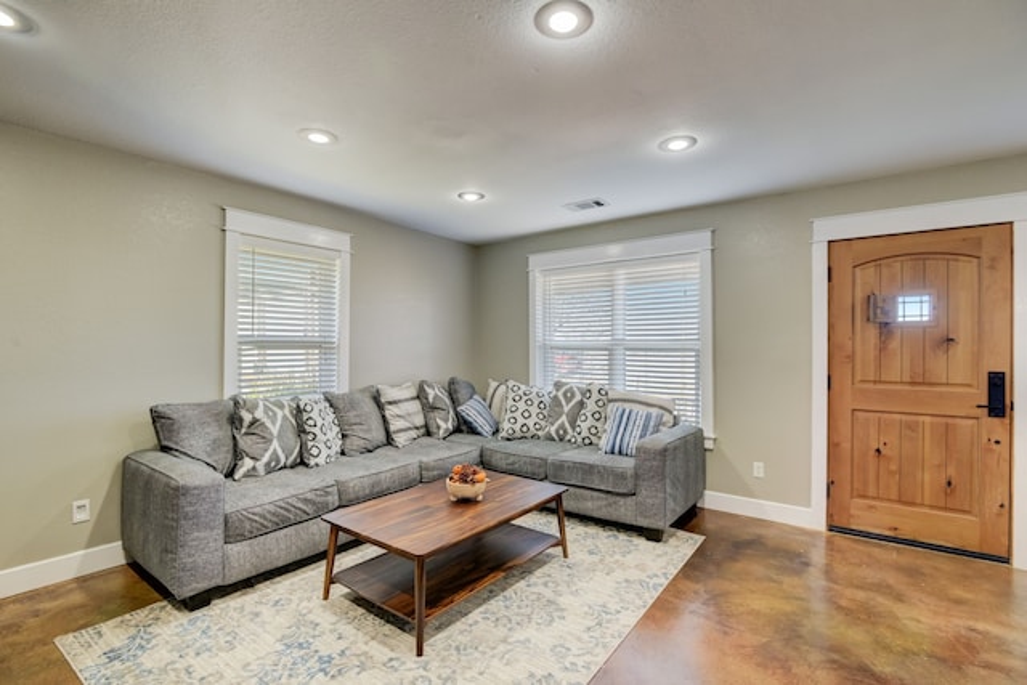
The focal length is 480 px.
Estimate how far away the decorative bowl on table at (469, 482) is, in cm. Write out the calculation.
Opposite edges: (445, 482), (487, 482)
Actual size ≈ 23.4 cm
Size in pixels = 487 − 445 = 42 px
Depth = focal length × actual size / size in pixels = 480 × 23.4 / 42 = 267.4 cm
